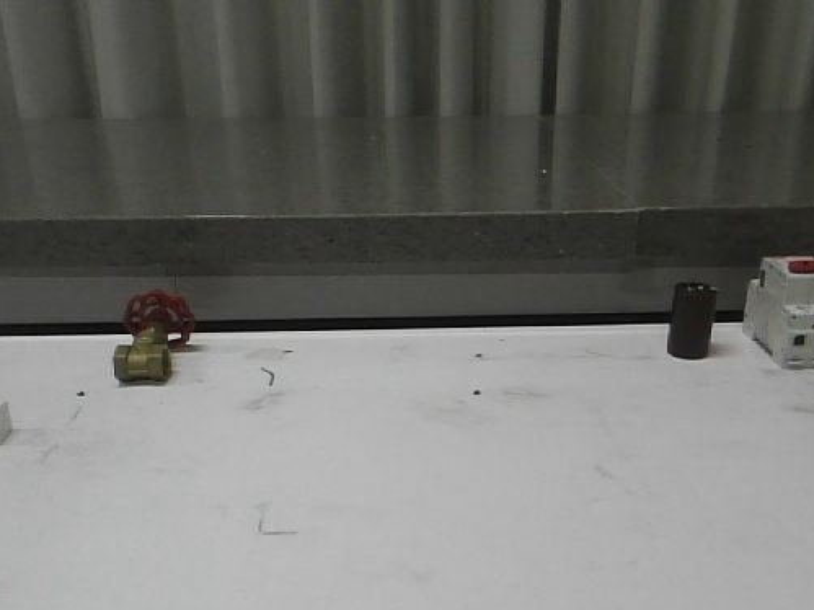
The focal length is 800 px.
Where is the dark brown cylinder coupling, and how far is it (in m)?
(690, 323), 0.578 m
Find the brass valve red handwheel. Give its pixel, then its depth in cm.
(160, 323), 60.3 cm
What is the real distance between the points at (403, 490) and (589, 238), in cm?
28.5
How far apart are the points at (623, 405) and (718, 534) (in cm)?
14.1
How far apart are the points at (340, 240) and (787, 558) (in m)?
0.393
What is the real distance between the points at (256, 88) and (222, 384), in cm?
79.5
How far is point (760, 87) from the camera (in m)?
1.267
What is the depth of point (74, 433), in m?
0.505
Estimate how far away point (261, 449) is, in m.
0.484
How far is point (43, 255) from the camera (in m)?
0.629
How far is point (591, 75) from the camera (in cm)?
124.6
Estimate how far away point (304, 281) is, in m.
0.652
